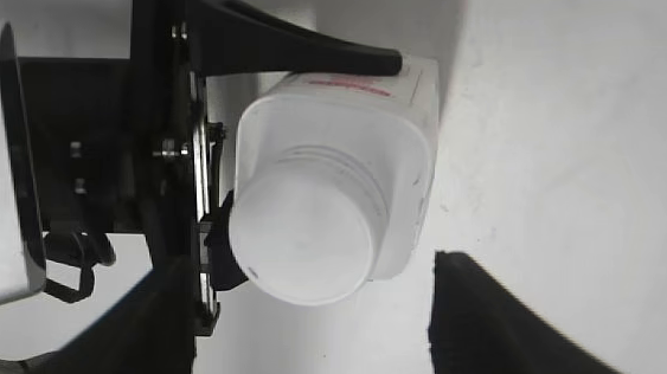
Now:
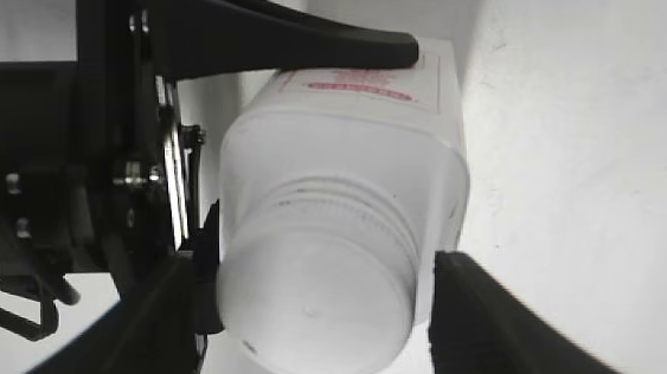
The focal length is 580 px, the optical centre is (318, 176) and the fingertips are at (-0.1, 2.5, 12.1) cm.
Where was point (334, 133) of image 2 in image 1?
[325, 114]
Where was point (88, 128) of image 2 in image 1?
[135, 110]
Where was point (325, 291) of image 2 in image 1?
[311, 226]
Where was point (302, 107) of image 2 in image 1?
[302, 95]
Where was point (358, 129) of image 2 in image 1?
[344, 112]
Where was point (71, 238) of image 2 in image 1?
[117, 195]
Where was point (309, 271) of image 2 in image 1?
[300, 210]
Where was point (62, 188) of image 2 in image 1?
[113, 154]
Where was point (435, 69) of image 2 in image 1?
[416, 77]
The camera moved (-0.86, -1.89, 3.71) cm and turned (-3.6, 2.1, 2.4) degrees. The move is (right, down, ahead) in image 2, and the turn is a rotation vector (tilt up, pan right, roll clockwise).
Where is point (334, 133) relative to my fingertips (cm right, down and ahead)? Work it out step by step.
In image 1: (325, 114)
Lens distortion: small
With the camera's turn undone = (325, 114) rotated by (3.6, -2.1, -2.4) degrees = (300, 77)
Shift in y = 77 − 133 = -56 px
Pixels from centre = 77 − 176 = -99 px
Depth = (focal length × move down − pixels from centre × move ahead) / shift = (580 × (-1.89) − (-99) × 3.71) / (-56) = (-1096.2 − (-367.29)) / (-56) = -728.91 / (-56) = 13.0 cm
Right of the camera = (x − centre x) × depth / focal length = (334 − 318) × 13.0 / 580 = 0.4 cm
Down from the camera = (y − centre y) × depth / focal length = (133 − 176) × 13.0 / 580 = -1.0 cm
From the fingertips = (right, down, depth) − fingertips = (0.4, -1.0, 13.0) − (-0.1, 2.5, 12.1) = (0.5, -3.5, 0.9) cm
Between the fingers? no
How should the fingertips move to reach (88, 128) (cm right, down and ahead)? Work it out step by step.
In image 1: (135, 110)
Lens distortion: small
With the camera's turn undone = (135, 110) rotated by (3.6, -2.1, -2.4) degrees = (106, 80)
Shift in y = 80 − 128 = -48 px
Pixels from centre = 80 − 176 = -96 px
Depth = (focal length × move down − pixels from centre × move ahead) / shift = (580 × (-1.89) − (-96) × 3.71) / (-48) = (-1096.2 − (-356.16)) / (-48) = -740.04 / (-48) = 15.4 cm
Right of the camera = (x − centre x) × depth / focal length = (88 − 318) × 15.4 / 580 = -6.1 cm
Down from the camera = (y − centre y) × depth / focal length = (128 − 176) × 15.4 / 580 = -1.3 cm
From the fingertips = (right, down, depth) − fingertips = (-6.1, -1.3, 15.4) − (-0.1, 2.5, 12.1) = (-6.0, -3.8, 3.3) cm
Between the fingers? no
